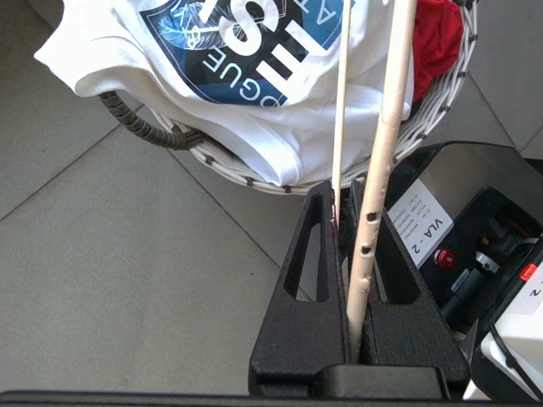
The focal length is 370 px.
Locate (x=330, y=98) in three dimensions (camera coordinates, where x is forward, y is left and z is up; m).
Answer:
(0.304, -0.049, 0.087)

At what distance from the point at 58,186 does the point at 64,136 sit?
0.079 metres

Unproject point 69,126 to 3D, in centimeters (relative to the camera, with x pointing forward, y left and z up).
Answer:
(61.0, 31.3, 12.0)

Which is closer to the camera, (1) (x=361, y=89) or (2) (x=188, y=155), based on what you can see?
(1) (x=361, y=89)

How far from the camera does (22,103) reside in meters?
0.592

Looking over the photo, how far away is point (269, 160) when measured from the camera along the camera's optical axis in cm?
33.4

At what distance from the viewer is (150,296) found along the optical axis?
2.155 ft

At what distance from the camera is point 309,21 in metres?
0.267

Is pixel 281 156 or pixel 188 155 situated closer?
pixel 281 156

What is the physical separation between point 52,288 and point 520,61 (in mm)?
1063

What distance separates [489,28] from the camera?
2.580ft

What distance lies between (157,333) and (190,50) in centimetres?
52.5

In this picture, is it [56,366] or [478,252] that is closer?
[478,252]

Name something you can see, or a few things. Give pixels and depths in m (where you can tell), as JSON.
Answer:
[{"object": "garment", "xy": [284, 142], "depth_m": 0.336}, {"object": "hanger", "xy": [391, 112]}]

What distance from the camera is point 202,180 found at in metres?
0.665

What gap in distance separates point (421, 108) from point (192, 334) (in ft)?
1.766

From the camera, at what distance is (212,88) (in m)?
0.298

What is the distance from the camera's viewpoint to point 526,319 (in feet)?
1.035
